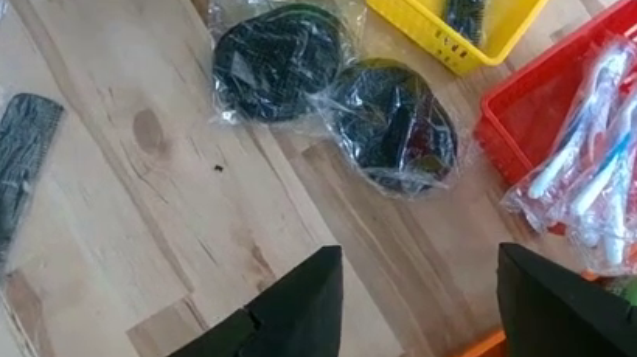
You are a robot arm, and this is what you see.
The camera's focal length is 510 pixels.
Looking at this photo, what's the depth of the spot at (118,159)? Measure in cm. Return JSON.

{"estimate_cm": 33}

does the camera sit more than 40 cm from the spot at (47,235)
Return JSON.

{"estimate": false}

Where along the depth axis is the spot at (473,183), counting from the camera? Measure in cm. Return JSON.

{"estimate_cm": 34}

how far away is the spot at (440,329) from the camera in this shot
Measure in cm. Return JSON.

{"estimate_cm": 32}

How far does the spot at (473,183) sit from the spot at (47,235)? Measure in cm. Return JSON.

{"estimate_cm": 27}

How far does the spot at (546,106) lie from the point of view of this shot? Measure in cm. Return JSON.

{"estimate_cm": 35}

